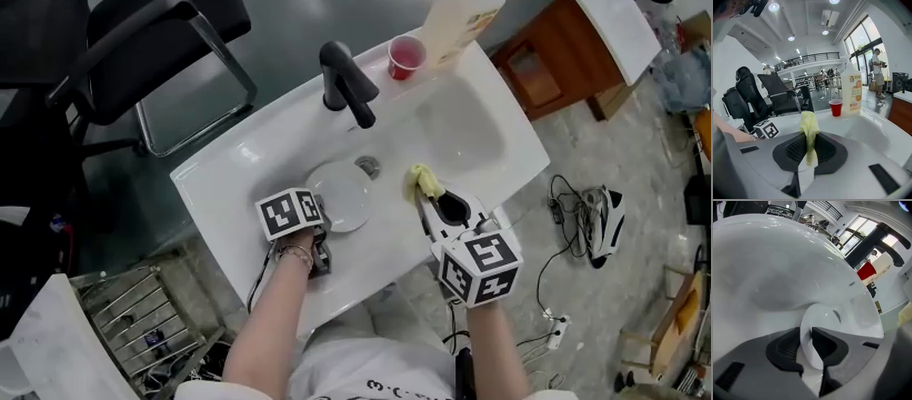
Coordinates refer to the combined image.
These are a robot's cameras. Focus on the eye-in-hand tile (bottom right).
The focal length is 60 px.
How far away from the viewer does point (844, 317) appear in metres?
0.222

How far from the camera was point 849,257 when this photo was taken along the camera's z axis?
13.1 cm

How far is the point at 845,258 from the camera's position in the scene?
140 millimetres

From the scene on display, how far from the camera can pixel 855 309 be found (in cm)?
28.1

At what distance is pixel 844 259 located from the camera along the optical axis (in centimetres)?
14.0

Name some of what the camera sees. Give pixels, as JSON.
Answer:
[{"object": "plate", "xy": [827, 317]}]
